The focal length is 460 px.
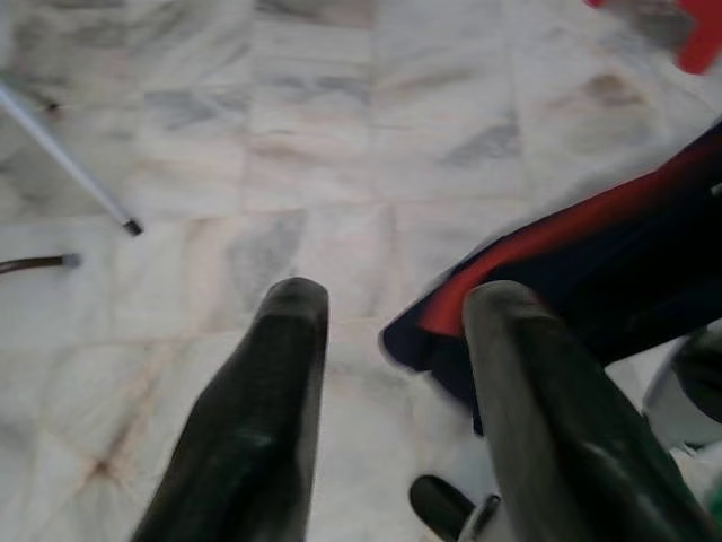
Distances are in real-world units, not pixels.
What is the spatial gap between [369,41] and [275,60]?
224 millimetres

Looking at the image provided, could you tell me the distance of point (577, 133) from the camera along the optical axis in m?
0.960

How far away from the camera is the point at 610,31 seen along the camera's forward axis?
1064 mm

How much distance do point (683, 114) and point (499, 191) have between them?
0.450 m

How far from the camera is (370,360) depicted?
802mm

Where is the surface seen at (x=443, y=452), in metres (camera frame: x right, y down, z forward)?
(0.126, 0.294, 0.736)

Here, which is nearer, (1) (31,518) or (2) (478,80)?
(1) (31,518)

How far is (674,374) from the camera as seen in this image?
1.489ft

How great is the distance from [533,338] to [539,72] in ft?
3.646

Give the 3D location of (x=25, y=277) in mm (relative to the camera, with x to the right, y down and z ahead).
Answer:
(-675, 13, 893)

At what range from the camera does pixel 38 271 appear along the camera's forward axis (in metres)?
0.895

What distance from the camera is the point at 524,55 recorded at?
103.8 centimetres

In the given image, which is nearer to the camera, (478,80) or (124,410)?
(124,410)

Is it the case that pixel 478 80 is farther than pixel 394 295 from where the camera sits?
Yes

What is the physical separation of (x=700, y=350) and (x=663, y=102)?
795 mm

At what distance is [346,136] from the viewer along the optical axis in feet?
3.188

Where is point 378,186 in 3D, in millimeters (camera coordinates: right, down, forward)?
(25, -170, 926)

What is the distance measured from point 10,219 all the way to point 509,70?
112.1cm

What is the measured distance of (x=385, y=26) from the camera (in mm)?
1081

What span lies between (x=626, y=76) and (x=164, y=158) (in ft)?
3.402

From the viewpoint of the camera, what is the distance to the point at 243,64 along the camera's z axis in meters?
1.062
